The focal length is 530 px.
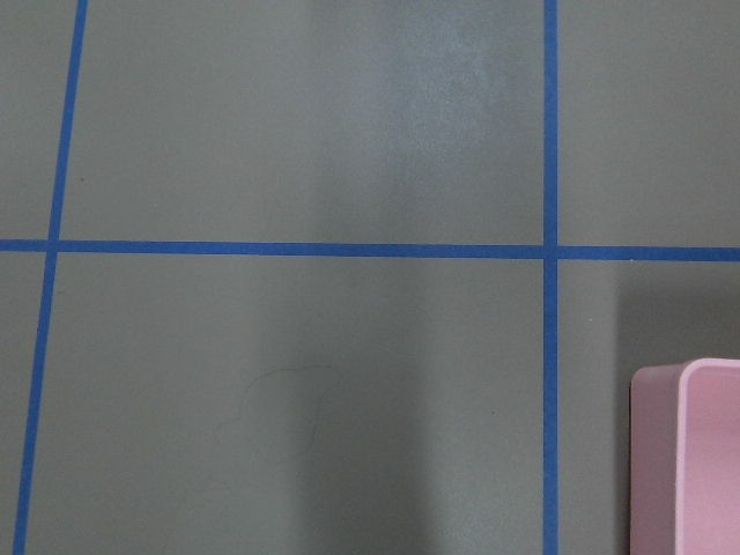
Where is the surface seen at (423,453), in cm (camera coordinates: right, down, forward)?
(3.8, 13.0, 38.9)

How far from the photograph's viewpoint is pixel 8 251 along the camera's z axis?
1.479 ft

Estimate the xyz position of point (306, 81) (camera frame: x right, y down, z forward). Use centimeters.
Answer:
(-5.2, -15.8, 43.6)

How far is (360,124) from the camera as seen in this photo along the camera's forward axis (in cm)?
42.5

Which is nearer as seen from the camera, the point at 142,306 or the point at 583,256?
the point at 583,256

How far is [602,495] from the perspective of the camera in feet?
1.215

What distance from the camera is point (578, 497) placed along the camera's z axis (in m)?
0.372

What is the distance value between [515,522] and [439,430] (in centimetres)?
8.0

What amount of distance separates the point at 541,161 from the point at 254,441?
302mm

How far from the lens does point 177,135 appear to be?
444 millimetres

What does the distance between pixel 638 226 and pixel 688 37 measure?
0.493ft

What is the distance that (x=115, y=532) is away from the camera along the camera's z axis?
1.341 feet

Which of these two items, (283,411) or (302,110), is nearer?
(283,411)

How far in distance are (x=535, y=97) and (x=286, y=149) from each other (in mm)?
199

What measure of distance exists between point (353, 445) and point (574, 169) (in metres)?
0.263

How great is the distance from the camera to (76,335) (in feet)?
1.421

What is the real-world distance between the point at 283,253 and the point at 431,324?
0.419 feet

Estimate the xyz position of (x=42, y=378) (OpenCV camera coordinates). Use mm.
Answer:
(-267, 83, 433)

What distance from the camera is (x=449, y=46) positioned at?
424mm

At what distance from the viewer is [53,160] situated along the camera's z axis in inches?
17.95
